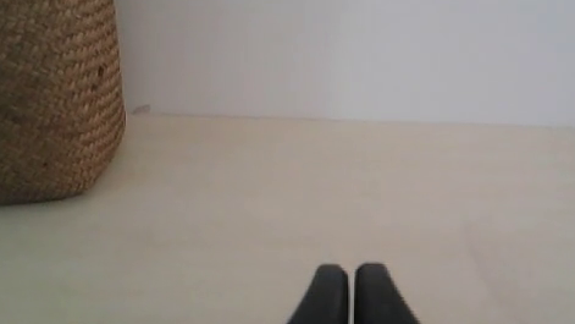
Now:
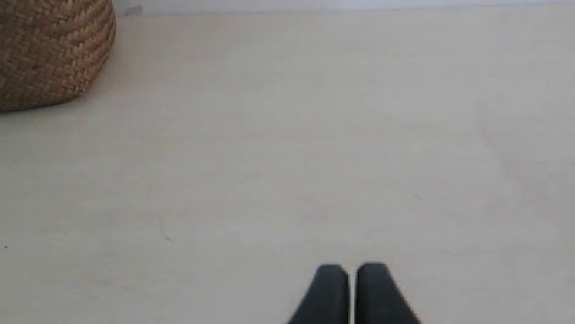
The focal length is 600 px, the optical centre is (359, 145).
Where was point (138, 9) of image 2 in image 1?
[146, 108]
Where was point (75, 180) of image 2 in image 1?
[70, 279]
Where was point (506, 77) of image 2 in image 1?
[492, 198]
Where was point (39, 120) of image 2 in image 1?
[41, 215]
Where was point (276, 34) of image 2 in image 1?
[276, 140]
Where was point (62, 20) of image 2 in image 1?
[77, 122]
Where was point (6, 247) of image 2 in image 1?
out of view
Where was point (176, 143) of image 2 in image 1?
[172, 246]
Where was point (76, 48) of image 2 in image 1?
[86, 148]
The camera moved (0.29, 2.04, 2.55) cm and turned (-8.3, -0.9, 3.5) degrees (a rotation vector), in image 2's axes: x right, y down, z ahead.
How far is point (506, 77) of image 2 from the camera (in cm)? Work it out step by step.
Same point in image 1: (492, 198)
Lens distortion: small
Corrected for the turn = (492, 198) rotated by (8.3, 0.9, -3.5) degrees = (502, 102)
Shift in y = 102 − 77 = 25 px
Pixels from centre = 102 − 145 = -43 px
Depth = (focal length × move down − pixels from centre × move ahead) / shift = (600 × 2.04 − (-43) × 2.55) / 25 = (1224 − (-109.65)) / 25 = 1333.65 / 25 = 53.3 cm
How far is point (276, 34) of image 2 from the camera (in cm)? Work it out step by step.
Same point in image 1: (276, 140)
Lens distortion: small
Corrected for the turn = (276, 140) rotated by (8.3, 0.9, -3.5) degrees = (282, 57)
Shift in y = 57 − 34 = 23 px
Pixels from centre = 57 − 145 = -88 px
Depth = (focal length × move down − pixels from centre × move ahead) / shift = (600 × 2.04 − (-88) × 2.55) / 23 = (1224 − (-224.4)) / 23 = 1448.4 / 23 = 63.0 cm
